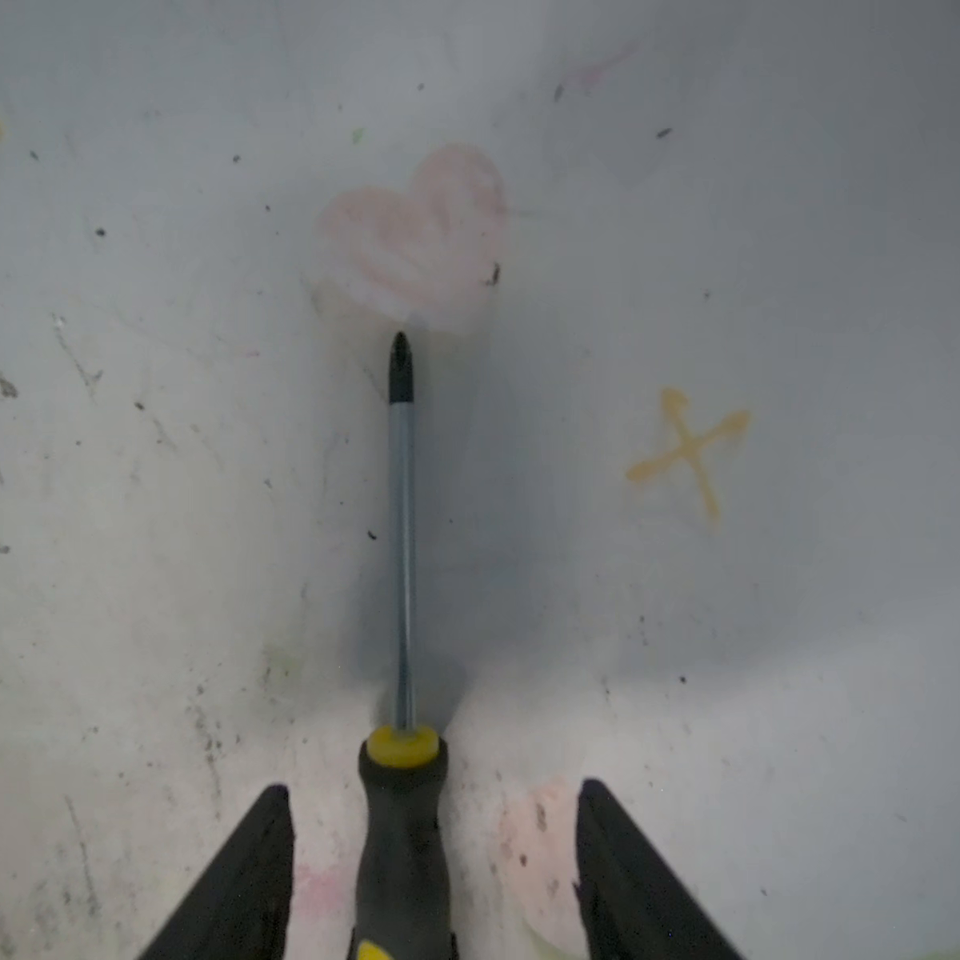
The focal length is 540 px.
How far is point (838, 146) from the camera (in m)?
0.106
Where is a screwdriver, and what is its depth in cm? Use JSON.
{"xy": [400, 882], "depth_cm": 10.5}
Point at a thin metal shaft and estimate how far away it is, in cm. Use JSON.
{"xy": [400, 385], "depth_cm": 10.8}
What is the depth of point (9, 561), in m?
0.115
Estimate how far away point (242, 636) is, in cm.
11.6
